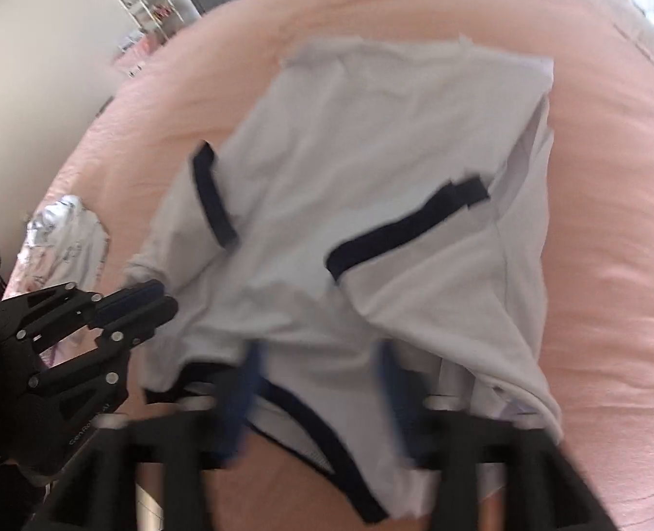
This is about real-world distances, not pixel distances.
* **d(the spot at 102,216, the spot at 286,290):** 360 millimetres
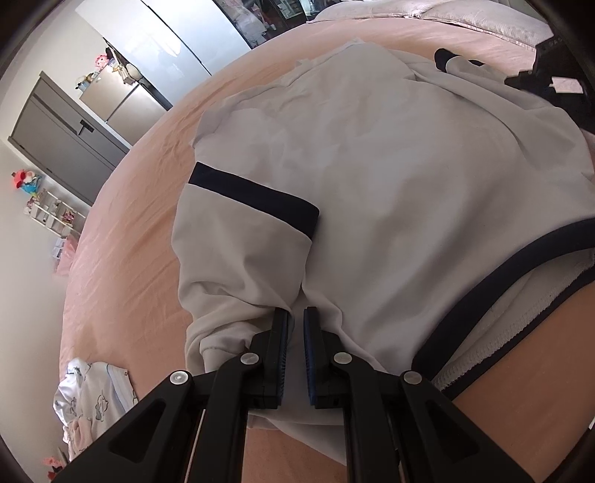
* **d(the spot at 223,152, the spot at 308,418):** 270 millimetres
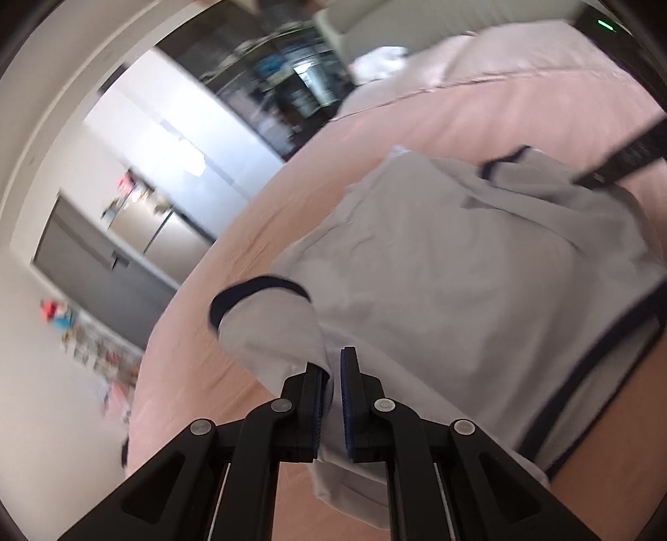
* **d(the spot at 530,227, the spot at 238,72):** 2199 millimetres
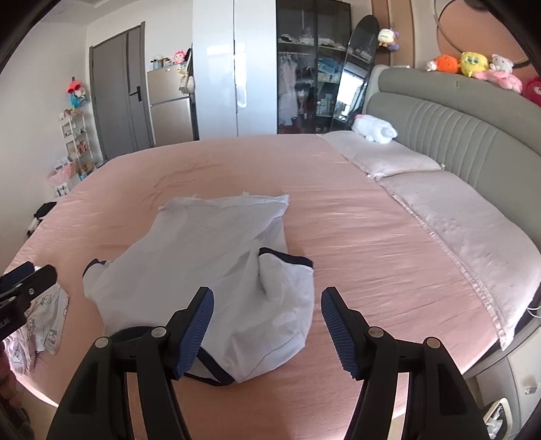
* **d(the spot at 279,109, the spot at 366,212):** 1749 millimetres
